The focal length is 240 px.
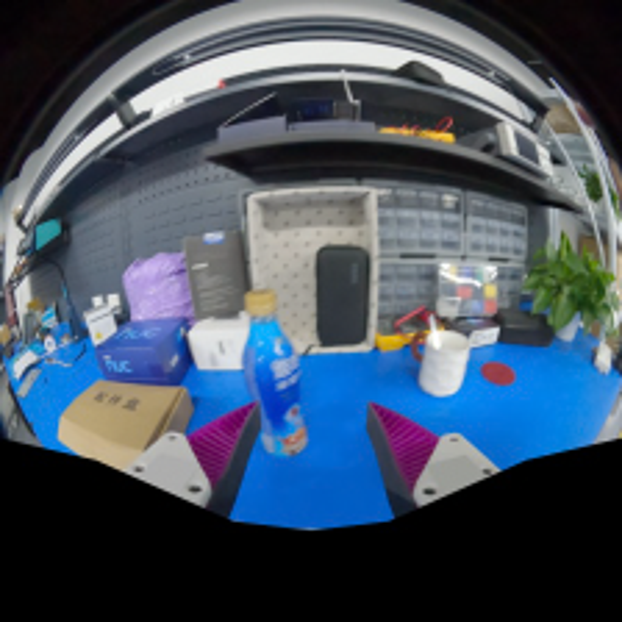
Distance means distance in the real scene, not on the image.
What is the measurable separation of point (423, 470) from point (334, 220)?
0.504 m

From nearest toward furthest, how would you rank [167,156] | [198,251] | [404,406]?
[404,406], [198,251], [167,156]

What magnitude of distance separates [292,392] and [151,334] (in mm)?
368

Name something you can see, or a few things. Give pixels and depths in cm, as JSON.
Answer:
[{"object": "cardboard box", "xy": [123, 417], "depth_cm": 23.3}, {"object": "white cup", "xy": [445, 362], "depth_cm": 33.1}, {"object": "bottle", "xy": [273, 381], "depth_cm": 22.6}]

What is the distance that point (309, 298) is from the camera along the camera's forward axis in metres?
0.556

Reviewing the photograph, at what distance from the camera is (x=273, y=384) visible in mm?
226

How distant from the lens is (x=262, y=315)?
0.729ft

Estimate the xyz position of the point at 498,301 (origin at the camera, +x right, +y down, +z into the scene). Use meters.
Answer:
(0.561, -0.025, 0.570)

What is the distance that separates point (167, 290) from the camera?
51.9cm

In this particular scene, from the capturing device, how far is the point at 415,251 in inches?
21.18

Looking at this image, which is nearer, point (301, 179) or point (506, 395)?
point (506, 395)

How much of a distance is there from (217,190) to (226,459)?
2.266 feet

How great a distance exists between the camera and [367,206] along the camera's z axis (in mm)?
444

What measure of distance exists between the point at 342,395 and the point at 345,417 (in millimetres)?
54

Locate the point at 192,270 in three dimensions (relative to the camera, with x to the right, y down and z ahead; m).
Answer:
(-0.263, -0.085, 0.483)

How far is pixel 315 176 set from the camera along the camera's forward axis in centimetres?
56.0

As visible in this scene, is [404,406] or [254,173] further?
[254,173]

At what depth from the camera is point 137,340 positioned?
0.399 meters
